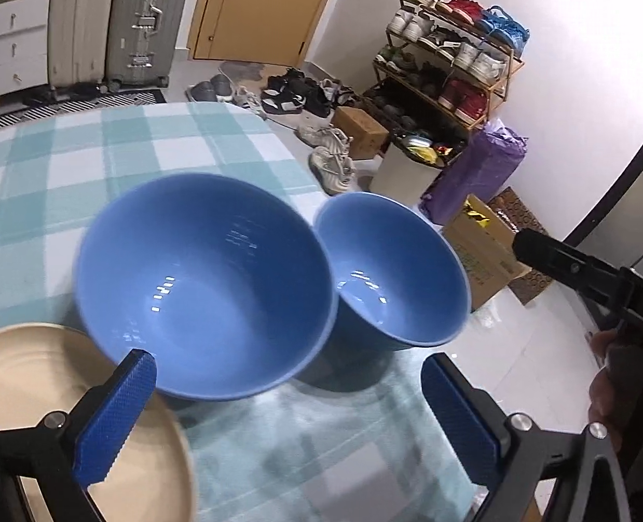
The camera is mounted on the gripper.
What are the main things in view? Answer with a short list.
Bowls, plate, tablecloth, shoes, shoe rack, cardboard boxes, suitcases, purple bag, door, gripper

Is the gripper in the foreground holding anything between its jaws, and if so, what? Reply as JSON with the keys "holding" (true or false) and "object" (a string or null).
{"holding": false, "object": null}

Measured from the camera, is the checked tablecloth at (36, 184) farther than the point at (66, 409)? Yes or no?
yes

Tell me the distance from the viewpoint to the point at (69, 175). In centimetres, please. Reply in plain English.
Roughly 33 centimetres.

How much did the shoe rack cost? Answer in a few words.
Can't tell from the photo.

